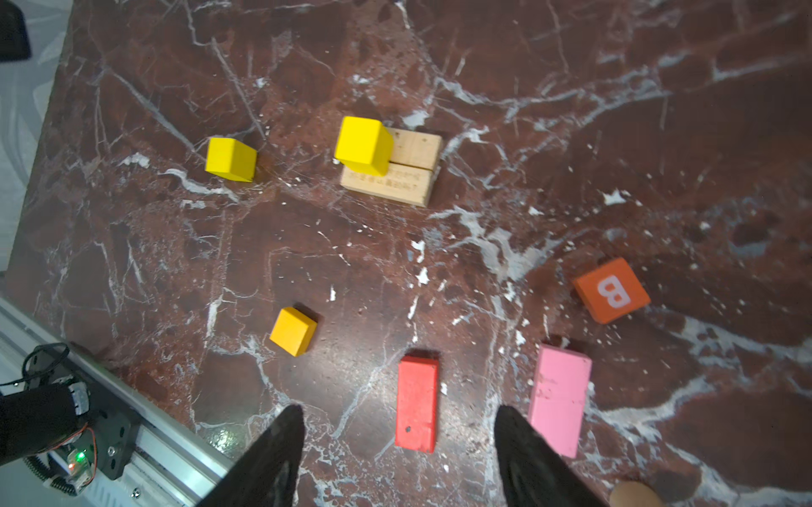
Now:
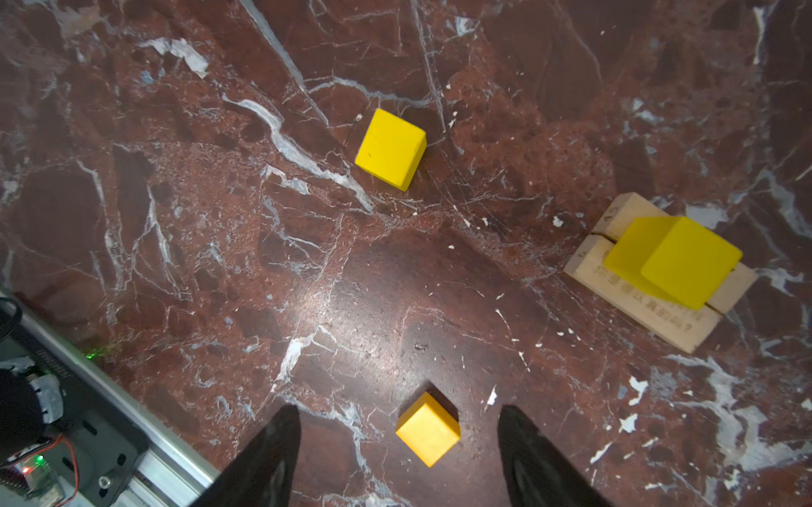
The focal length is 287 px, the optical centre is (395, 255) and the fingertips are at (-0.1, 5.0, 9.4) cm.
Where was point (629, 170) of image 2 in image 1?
[364, 113]
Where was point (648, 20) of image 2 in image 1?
[346, 34]
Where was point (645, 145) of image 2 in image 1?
[368, 96]
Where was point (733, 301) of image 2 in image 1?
[432, 158]
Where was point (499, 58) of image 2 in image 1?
[282, 89]
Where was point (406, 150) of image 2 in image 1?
[227, 152]
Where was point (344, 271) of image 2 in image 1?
[231, 245]
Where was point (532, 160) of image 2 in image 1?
[312, 133]
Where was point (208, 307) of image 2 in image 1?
[163, 302]
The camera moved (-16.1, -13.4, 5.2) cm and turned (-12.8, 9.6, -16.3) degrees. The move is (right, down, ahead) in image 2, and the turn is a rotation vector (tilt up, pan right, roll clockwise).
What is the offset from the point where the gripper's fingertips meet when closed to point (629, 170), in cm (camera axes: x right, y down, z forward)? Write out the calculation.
Match in image 1: (364, 113)
Lens distortion: small
With the camera's turn undone = (364, 113) rotated by (12.8, -9.6, 16.3) degrees = (365, 6)
Parallax in x = 365 - 629 = -264 px
Pixels from centre = 365 - 395 = -30 px
Depth = (focal length * move right - pixels from centre * move ahead) / parallax = (287 * (-16.1) - (-30) * 5.2) / (-264) = (-4620.7 - (-156)) / (-264) = -4464.7 / (-264) = 16.9 cm
Right of the camera ~ 13.8 cm
Down from the camera ~ -4.7 cm
Offset = (right, down, depth) - fingertips = (13.8, -4.7, 16.9) - (-0.1, 5.0, 9.4) = (13.9, -9.7, 7.5) cm
Between the fingers? no
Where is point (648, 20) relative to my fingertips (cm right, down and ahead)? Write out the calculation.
Match in image 1: (346, 34)
Lens distortion: small
With the camera's turn undone = (346, 34) rotated by (12.8, -9.6, 16.3) degrees = (371, -115)
Parallax in x = 371 - 648 = -277 px
Pixels from centre = 371 - 395 = -24 px
Depth = (focal length * move right - pixels from centre * move ahead) / parallax = (287 * (-16.1) - (-24) * 5.2) / (-277) = (-4620.7 - (-124.8)) / (-277) = -4495.9 / (-277) = 16.2 cm
Right of the camera ~ 14.4 cm
Down from the camera ~ -12.5 cm
Offset = (right, down, depth) - fingertips = (14.4, -12.5, 16.2) - (-0.1, 5.0, 9.4) = (14.5, -17.5, 6.8) cm
Between the fingers? no
